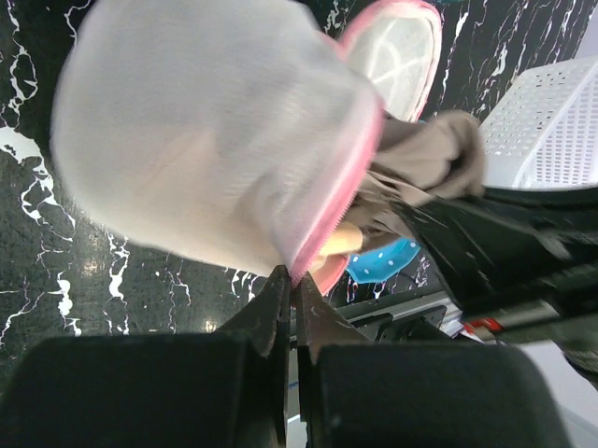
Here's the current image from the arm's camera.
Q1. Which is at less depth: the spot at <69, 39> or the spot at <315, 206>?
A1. The spot at <315, 206>.

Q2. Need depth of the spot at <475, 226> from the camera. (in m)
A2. 0.188 meters.

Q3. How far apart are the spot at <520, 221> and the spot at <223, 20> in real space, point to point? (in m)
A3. 0.165 meters.

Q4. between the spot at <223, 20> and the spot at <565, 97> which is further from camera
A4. The spot at <565, 97>.

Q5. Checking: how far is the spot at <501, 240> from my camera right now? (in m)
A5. 0.182 meters.

